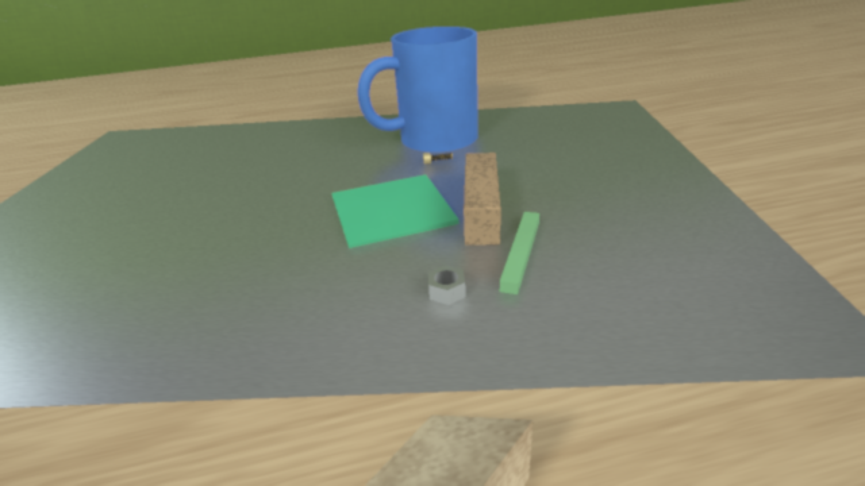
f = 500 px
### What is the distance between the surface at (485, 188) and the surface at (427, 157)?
4.2 inches

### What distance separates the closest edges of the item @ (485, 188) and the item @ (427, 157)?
1.8 inches

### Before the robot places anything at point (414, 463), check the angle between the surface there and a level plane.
36 degrees

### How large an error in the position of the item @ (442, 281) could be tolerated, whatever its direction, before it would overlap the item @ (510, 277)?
0.7 inches

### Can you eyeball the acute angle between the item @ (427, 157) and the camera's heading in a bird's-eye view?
87 degrees

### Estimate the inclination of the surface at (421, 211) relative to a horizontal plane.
0 degrees

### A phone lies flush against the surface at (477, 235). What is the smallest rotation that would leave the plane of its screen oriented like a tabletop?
90 degrees

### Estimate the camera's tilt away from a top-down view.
57 degrees

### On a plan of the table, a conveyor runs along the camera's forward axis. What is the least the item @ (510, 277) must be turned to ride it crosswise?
71 degrees

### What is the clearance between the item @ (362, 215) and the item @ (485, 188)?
0.2 inches

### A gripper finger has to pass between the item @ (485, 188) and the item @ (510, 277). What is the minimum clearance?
0.4 inches

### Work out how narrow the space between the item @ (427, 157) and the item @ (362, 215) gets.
0.9 inches

